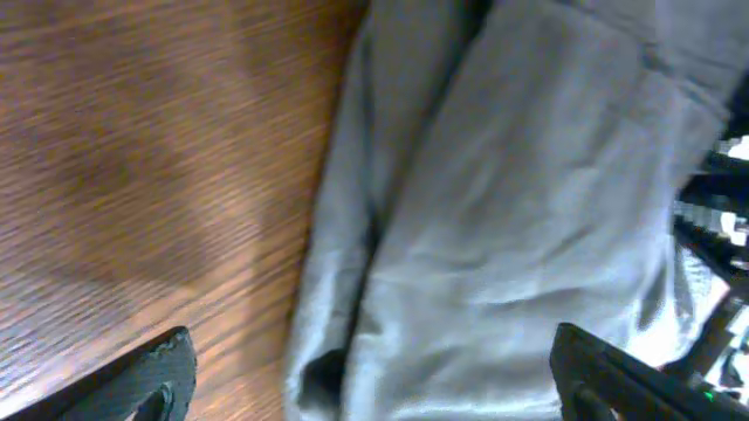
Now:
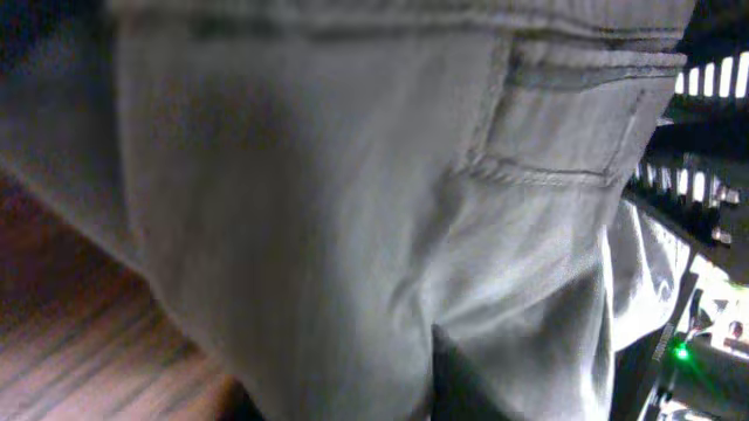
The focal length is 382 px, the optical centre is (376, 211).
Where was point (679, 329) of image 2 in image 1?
[707, 379]
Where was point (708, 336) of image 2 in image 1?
[737, 395]
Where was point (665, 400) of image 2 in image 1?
out of view
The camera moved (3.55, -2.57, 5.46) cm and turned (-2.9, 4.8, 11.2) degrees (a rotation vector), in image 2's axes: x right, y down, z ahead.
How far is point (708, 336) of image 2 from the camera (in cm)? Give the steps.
Match in image 1: (737, 395)
Lens distortion: small
With the camera's turn undone = (737, 395) rotated by (2.9, -4.8, -11.2) degrees = (699, 296)
Shift in y = 296 - 336 = -40 px
Pixels from centre = 296 - 211 = 85 px
Depth = (focal length × move down - pixels from centre × move ahead) / shift = (382 × (-2.57) - 85 × 5.46) / (-40) = (-981.74 - 464.1) / (-40) = -1445.84 / (-40) = 36.1 cm
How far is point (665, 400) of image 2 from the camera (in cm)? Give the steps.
Match in image 1: out of view, so can't triangulate
Estimated depth ≈ 34.5 cm
